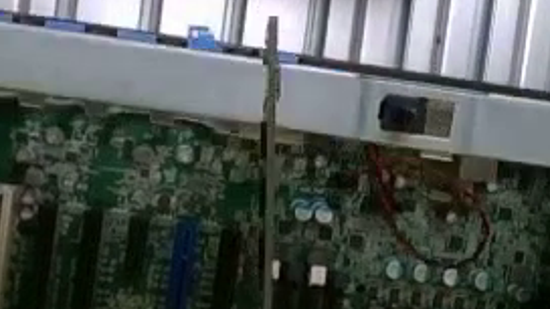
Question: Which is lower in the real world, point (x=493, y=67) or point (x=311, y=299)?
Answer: point (x=493, y=67)

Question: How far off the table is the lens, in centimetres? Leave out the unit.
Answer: 37.6

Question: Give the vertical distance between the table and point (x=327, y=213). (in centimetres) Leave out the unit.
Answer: 2.8

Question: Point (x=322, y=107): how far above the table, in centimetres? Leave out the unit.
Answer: 17.0

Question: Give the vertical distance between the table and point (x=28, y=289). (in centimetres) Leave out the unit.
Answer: 1.8

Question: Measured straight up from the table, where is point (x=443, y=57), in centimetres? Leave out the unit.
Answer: 0.0

